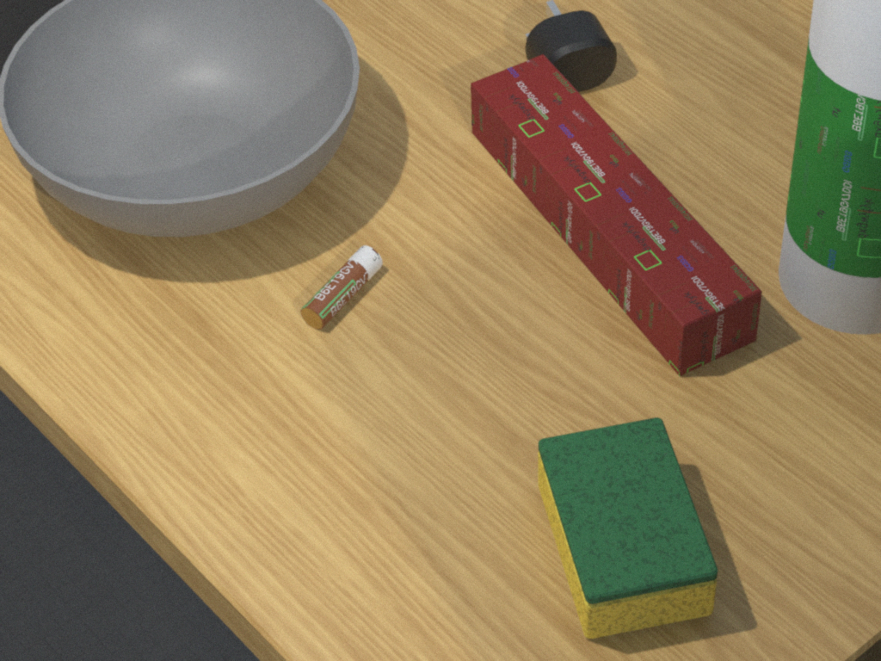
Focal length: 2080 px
From the box seen at x=615, y=215 to the bowl seen at x=179, y=108 it is 0.260 m.
The battery seen at x=341, y=287 lies at roughly 1.023 m from the camera.
The bowl seen at x=179, y=108 sits 1.127 m from the camera.
The distance between the camera and the plug seen at x=574, y=46 comes out to 1.106 m.
